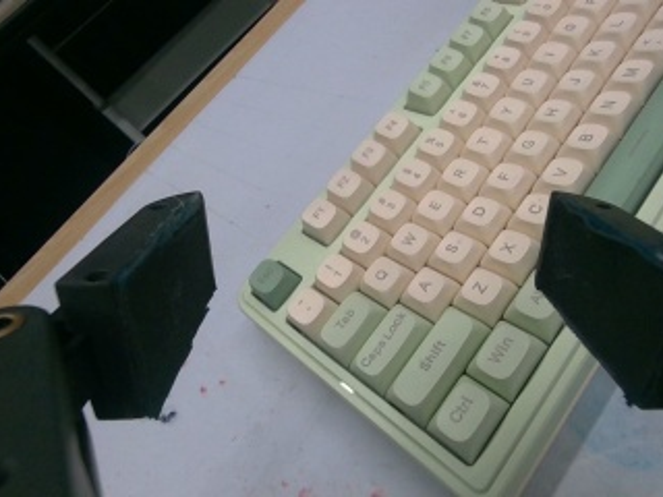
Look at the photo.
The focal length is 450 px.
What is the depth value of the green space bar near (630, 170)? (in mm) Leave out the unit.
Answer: 162
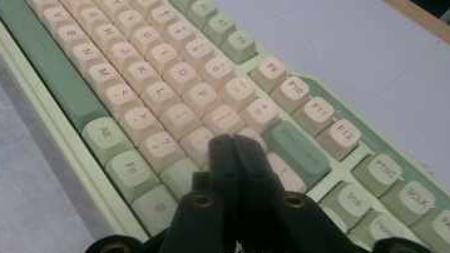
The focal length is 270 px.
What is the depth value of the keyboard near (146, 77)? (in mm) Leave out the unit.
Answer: 154
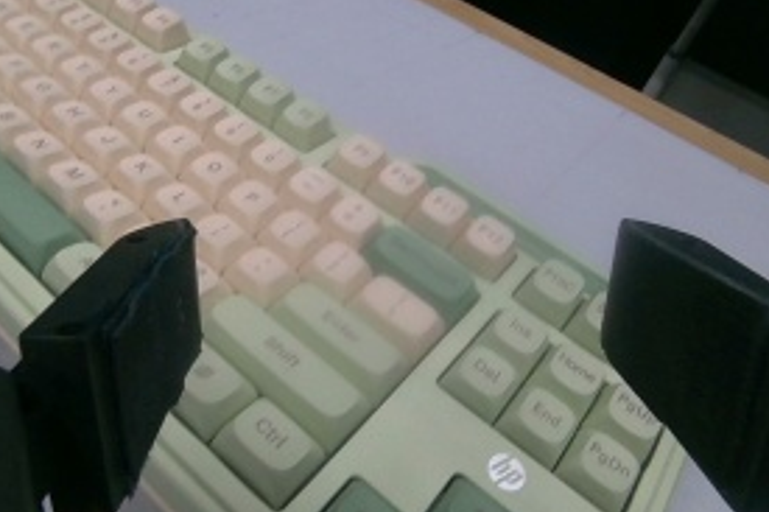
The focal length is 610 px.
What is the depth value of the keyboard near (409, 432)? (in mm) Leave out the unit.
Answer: 160
